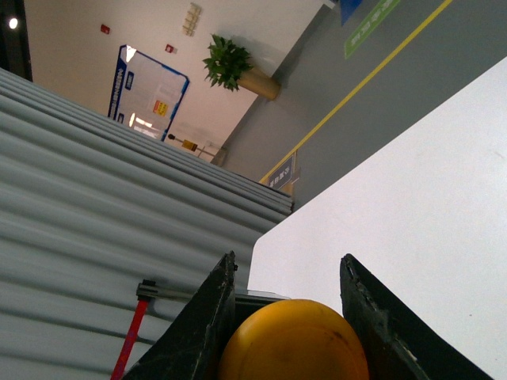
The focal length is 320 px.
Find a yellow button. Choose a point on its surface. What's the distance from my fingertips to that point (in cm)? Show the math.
Where the fingertips would meet: pixel (279, 264), depth ~ 10.0 cm
Yellow button: pixel (295, 342), depth ~ 7.1 cm
Ahead = object depth - fingertip depth = 7.1 - 10.0 = -2.9 cm
Right of the fingertips ~ 0.1 cm
Down from the fingertips ~ 1.1 cm
Total distance = sqrt(ahead**2 + right**2 + down**2) = sqrt((-2.9)**2 + 0.1**2 + 1.1**2) = 3.1 cm
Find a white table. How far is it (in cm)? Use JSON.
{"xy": [411, 207], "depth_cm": 42.8}
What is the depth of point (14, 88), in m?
1.75
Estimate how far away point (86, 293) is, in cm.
151.1
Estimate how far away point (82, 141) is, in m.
1.78
